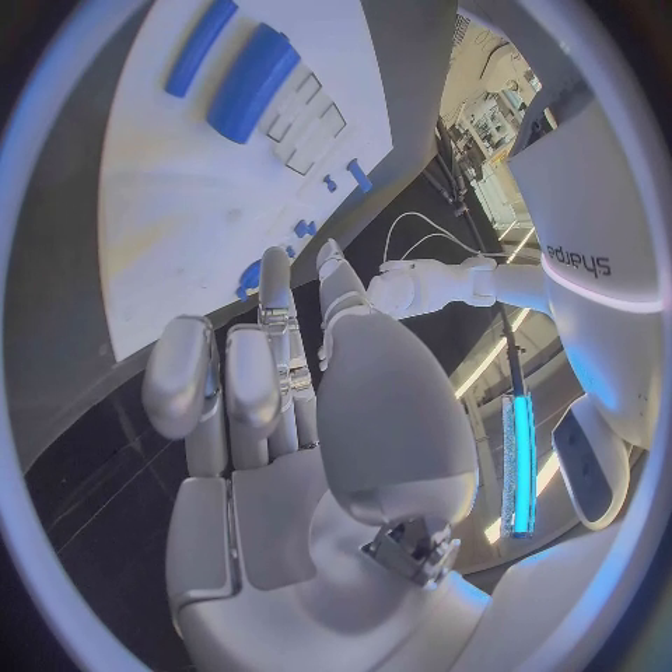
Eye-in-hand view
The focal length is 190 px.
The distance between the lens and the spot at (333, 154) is 203 millimeters.
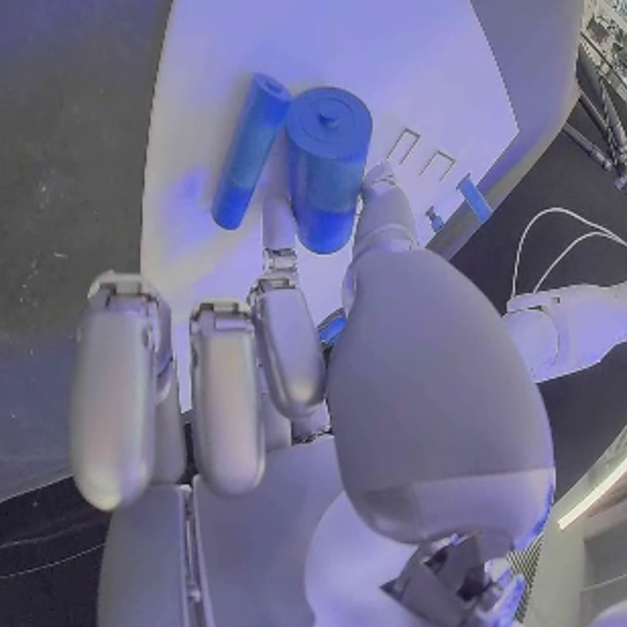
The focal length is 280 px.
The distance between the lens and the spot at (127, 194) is 87 millimeters.
